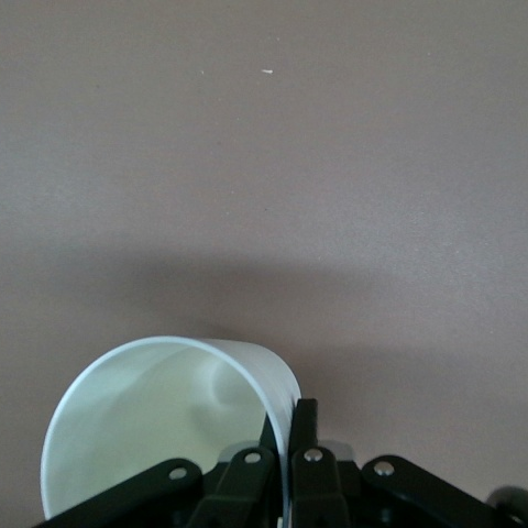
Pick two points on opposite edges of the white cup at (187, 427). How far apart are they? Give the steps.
Physical size ≈ 7.6 cm
Endpoints: (48, 427), (289, 427)
Size in pixels = 289 − 48 = 241 px
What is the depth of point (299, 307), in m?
0.248
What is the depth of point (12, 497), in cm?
25.3
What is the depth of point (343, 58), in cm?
24.7
